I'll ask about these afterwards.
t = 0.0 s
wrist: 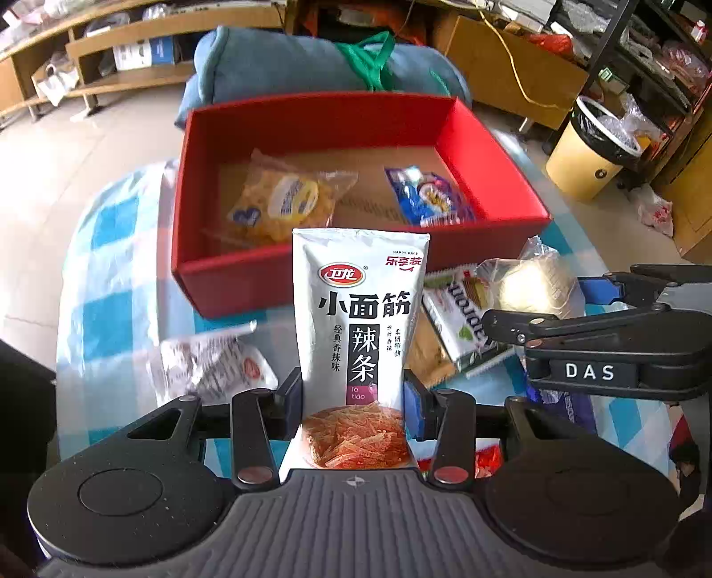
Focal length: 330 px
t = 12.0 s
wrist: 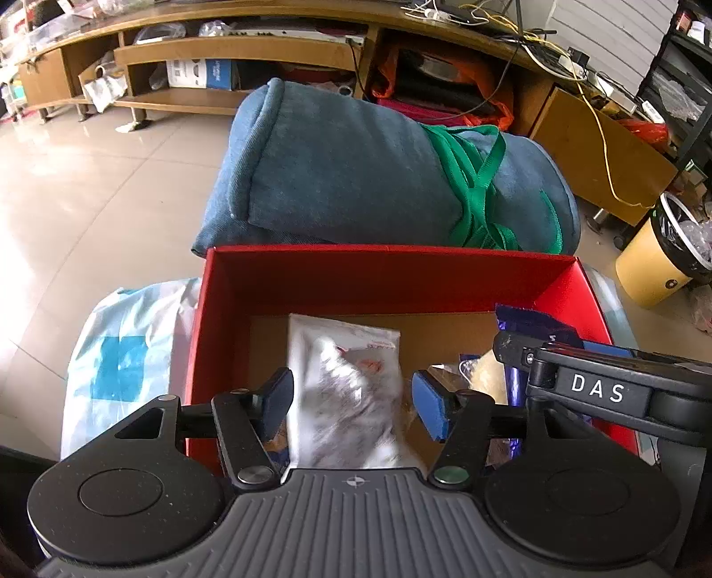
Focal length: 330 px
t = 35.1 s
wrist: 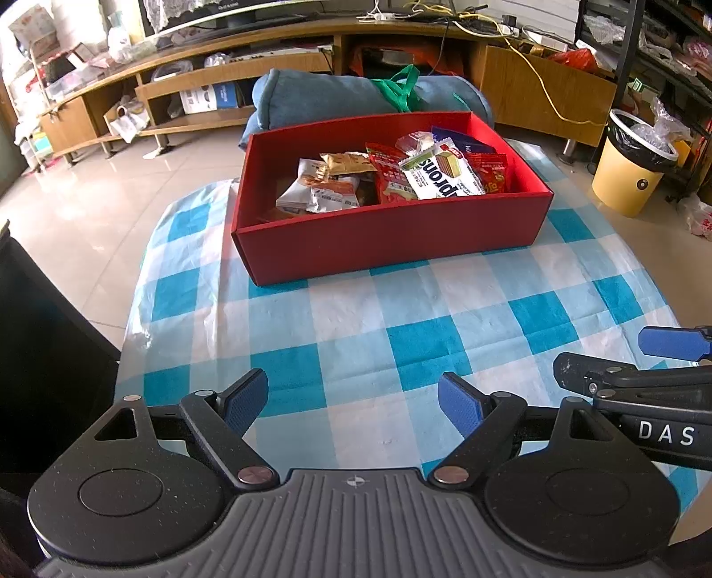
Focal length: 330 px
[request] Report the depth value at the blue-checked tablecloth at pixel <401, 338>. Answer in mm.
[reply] In camera coordinates, the blue-checked tablecloth at pixel <401, 338> has a depth of 258 mm.
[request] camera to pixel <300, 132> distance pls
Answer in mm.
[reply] Seen from the camera, pixel <300, 132> lies at a depth of 353 mm.
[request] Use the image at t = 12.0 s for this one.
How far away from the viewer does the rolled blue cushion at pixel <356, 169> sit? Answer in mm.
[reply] By my estimate, the rolled blue cushion at pixel <356, 169> is 231 mm from the camera.
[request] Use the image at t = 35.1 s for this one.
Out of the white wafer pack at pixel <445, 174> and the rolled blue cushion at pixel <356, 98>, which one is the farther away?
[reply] Between the white wafer pack at pixel <445, 174> and the rolled blue cushion at pixel <356, 98>, the one lying at greater depth is the rolled blue cushion.
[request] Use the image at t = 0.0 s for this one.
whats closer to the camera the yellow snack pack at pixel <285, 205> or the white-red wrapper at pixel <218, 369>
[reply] Of the yellow snack pack at pixel <285, 205> and the white-red wrapper at pixel <218, 369>, nearest the camera position is the white-red wrapper.
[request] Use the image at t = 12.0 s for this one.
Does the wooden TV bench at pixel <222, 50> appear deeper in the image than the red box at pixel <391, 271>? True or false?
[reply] true
